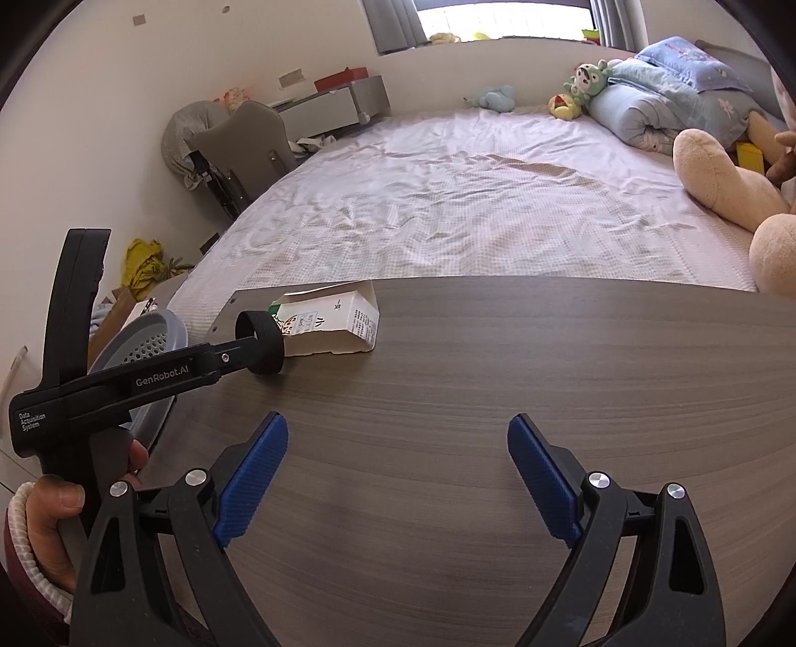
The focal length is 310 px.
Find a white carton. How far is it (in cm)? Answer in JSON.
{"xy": [336, 320], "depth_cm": 20.7}
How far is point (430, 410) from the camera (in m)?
0.175
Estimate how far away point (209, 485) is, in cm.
6.4
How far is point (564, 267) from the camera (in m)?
0.354
